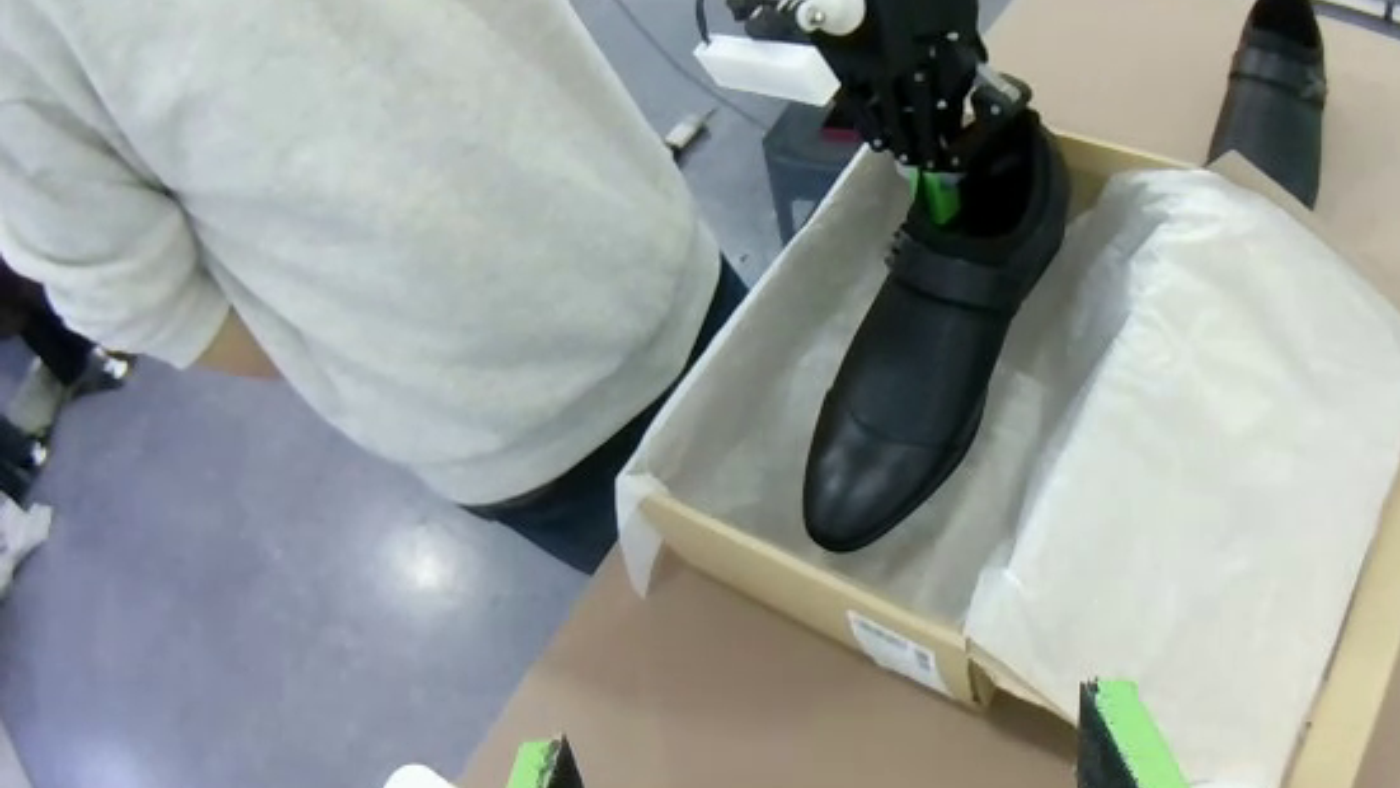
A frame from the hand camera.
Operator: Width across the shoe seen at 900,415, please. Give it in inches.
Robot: 2.9 in
